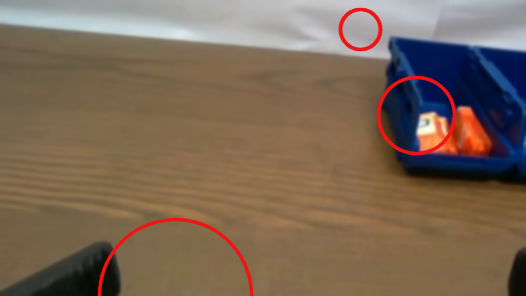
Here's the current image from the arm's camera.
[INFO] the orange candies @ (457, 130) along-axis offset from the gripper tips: 305 mm
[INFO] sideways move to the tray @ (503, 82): 174 mm right
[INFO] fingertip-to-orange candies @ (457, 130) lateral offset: 136 mm right
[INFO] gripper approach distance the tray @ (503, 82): 314 mm
